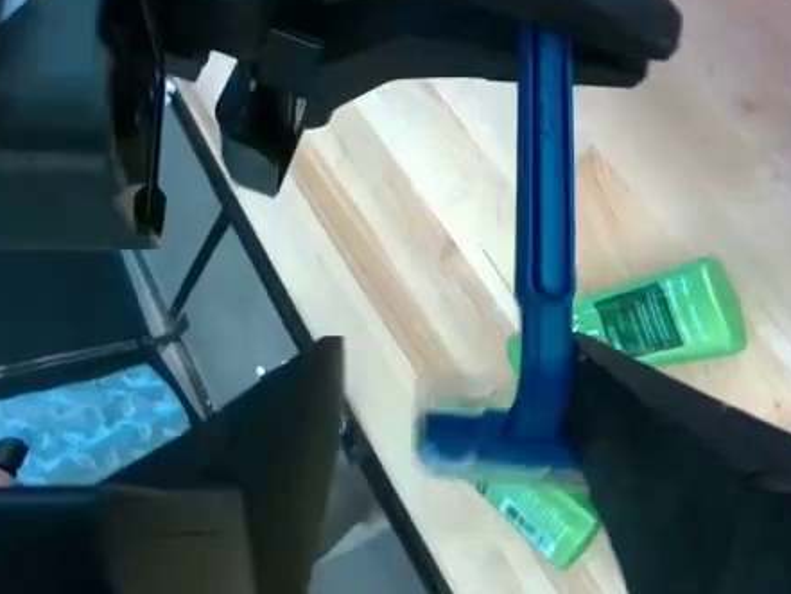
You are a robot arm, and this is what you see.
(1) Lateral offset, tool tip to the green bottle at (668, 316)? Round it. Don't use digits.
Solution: Right by four inches
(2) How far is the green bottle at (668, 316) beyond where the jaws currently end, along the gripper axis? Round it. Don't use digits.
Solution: Four inches
